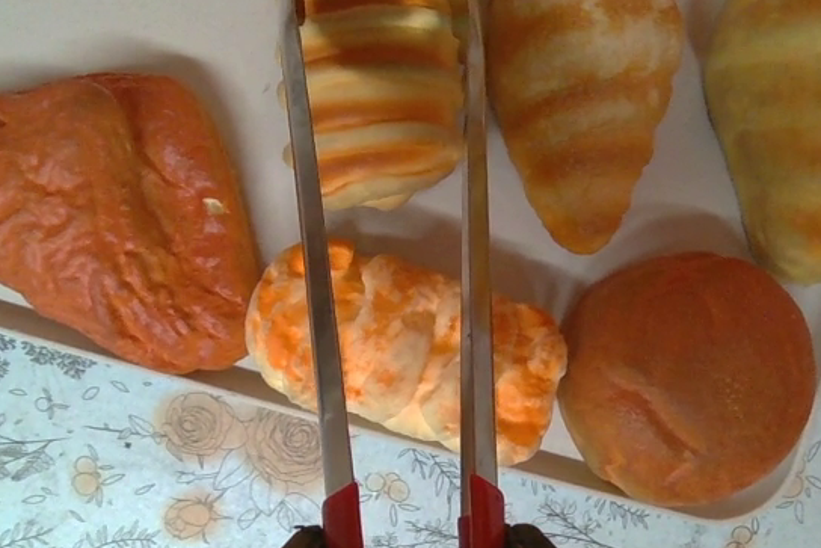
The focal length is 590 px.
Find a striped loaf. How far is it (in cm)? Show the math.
Position in the image: (584, 62)
Edges: (498, 122), (658, 122)
Size in pixels = 658 − 498 = 160 px
Real size ≈ 5.6 cm
Depth = focal length × real size / size in pixels = 590 × 5.6 / 160 = 20.6 cm
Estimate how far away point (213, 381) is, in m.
0.23
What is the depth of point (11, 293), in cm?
22.9
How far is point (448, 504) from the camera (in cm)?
24.7
